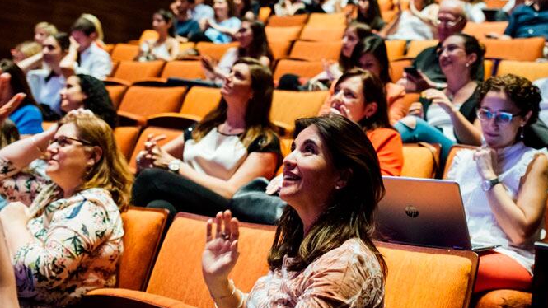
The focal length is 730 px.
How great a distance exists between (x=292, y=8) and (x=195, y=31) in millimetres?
1096

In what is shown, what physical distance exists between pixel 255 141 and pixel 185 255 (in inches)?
24.3

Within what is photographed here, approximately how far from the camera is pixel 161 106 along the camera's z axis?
3.09m

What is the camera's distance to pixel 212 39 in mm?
4816

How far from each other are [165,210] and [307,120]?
558 millimetres

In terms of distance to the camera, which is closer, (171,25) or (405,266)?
(405,266)

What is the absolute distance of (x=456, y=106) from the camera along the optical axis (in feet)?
7.66

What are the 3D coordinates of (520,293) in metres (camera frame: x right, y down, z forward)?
(0.47, 0.26, 1.39)

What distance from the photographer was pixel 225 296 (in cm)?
116

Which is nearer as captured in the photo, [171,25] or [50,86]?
[50,86]

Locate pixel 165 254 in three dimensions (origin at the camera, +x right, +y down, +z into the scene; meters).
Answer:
(-0.23, 0.21, 1.52)

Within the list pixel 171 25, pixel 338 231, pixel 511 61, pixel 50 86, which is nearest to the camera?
pixel 338 231

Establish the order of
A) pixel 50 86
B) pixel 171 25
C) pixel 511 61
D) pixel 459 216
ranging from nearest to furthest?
pixel 459 216 < pixel 511 61 < pixel 50 86 < pixel 171 25

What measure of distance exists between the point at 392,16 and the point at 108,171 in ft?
11.9

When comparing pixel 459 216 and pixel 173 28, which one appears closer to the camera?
pixel 459 216

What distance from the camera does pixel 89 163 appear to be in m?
1.63

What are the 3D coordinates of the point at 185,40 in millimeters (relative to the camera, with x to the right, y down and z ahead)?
(-614, -789, 5059)

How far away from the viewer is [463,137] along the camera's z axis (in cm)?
207

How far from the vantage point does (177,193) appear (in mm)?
1784

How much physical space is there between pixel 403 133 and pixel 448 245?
78 centimetres

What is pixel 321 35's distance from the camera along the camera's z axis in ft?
15.3

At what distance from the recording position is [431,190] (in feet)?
4.37

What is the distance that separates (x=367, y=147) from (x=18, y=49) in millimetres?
3228
